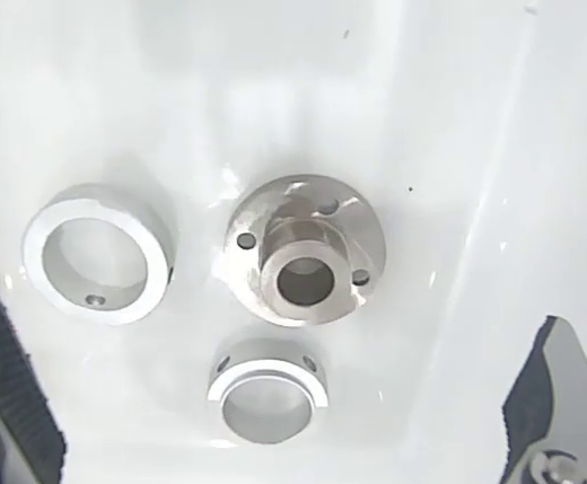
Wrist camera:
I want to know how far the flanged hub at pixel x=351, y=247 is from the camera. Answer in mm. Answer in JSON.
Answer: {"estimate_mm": 178}
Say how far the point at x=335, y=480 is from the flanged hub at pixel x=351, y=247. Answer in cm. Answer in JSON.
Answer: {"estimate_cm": 13.0}
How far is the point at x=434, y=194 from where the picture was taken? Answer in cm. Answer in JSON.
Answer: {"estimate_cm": 18.7}
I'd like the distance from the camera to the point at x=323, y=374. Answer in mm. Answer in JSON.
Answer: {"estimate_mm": 218}
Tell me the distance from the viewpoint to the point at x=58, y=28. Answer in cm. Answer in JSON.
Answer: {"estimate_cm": 16.3}
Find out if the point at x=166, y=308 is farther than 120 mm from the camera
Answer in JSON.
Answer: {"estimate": true}
